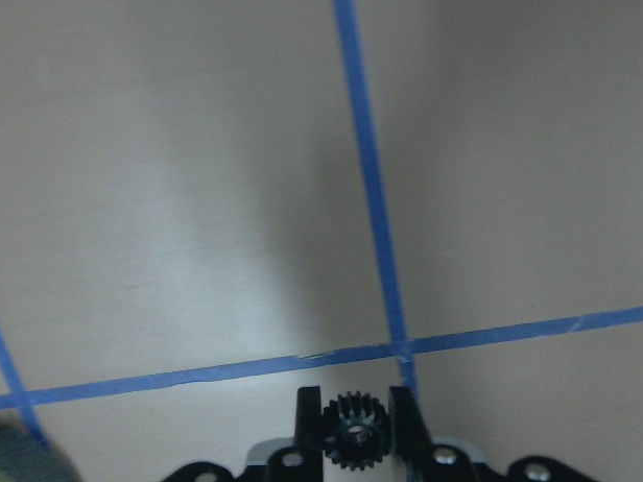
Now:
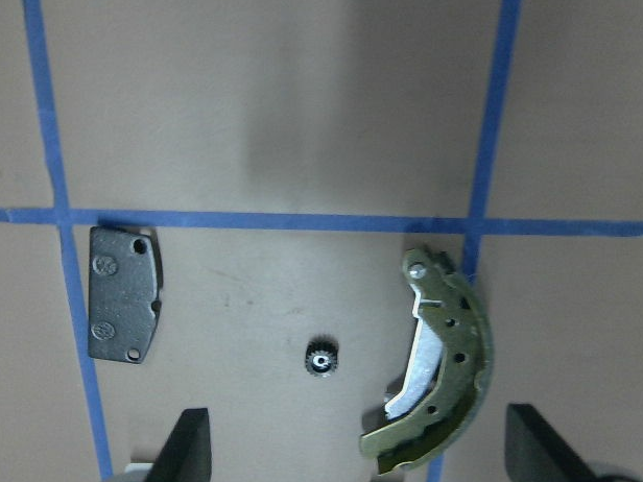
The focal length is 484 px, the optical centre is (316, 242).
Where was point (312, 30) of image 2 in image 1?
out of view
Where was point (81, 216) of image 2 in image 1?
out of view
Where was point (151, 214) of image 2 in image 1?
out of view
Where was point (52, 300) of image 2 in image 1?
out of view
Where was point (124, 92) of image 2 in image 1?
out of view
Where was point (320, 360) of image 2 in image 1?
out of view
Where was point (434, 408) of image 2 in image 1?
out of view
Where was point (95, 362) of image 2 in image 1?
out of view
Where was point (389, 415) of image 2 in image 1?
out of view
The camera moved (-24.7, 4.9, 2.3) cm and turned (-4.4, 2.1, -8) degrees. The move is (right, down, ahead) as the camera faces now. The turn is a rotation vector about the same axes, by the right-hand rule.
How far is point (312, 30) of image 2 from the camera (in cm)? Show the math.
Same point in image 1: out of view, so can't triangulate
Estimated depth ≈ 24.5 cm
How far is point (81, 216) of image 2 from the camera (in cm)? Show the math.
Same point in image 1: out of view, so can't triangulate
Estimated depth ≈ 28.4 cm
